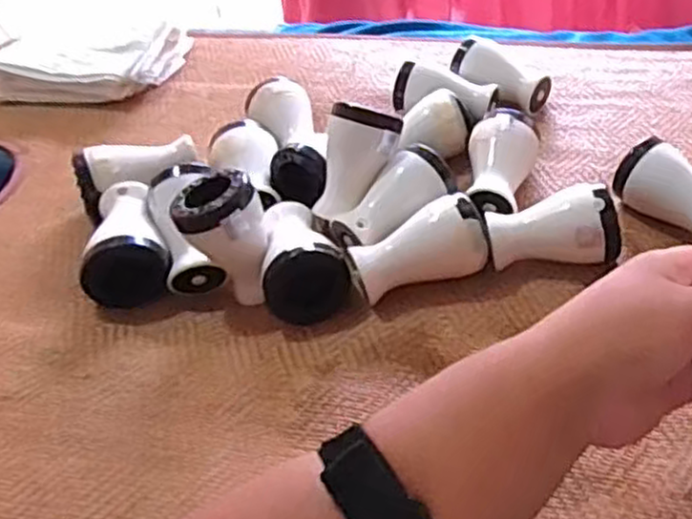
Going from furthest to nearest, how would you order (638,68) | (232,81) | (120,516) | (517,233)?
(232,81), (638,68), (517,233), (120,516)

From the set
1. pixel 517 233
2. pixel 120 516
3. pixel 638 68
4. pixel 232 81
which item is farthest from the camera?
pixel 232 81

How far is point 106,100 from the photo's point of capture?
0.805m

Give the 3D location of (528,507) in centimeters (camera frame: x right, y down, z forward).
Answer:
(8.2, 10.5, 33.3)

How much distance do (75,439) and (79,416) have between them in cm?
1.6

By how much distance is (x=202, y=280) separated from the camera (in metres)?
0.588

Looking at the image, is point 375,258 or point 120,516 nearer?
point 120,516

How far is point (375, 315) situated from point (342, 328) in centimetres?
2.4

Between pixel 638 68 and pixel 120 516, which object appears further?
pixel 638 68

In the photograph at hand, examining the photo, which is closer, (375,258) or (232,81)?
(375,258)

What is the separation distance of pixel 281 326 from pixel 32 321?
0.595 ft

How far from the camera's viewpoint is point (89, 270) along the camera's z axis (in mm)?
573

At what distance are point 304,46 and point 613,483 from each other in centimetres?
59.3

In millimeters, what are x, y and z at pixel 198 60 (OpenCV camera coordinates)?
(-164, -230, 846)

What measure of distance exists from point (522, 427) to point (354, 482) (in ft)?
0.235

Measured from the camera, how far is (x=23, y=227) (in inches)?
26.14

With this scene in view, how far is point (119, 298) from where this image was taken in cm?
58.3

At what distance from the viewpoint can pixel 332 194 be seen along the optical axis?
0.591 metres

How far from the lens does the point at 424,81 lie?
66.1 centimetres

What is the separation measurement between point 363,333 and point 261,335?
7.4cm

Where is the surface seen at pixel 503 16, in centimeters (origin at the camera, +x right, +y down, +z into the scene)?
(29.8, -45.8, 129.7)

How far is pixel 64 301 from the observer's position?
0.594 metres

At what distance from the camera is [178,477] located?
0.465 meters
